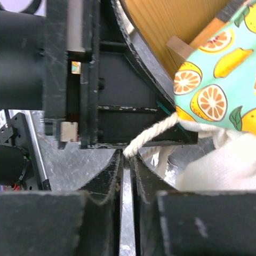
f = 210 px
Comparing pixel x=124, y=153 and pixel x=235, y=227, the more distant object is pixel x=124, y=153.
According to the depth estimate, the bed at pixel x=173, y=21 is 17 cm from the camera.
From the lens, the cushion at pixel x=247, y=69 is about 9 cm away.
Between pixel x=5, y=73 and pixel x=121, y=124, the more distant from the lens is pixel x=121, y=124.
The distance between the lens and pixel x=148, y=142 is 14 cm.
